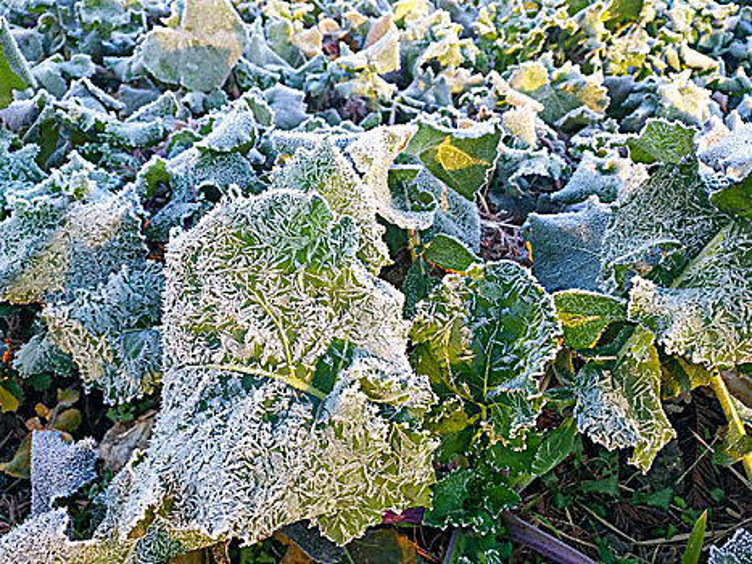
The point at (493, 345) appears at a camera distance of 27 inches.
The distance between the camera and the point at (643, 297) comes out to 25 inches.
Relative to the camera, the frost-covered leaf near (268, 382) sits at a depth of 24 inches.
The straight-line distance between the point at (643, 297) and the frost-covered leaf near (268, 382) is 9 inches.
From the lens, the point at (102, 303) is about 28 inches away.
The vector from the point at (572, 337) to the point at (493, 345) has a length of 2 inches.
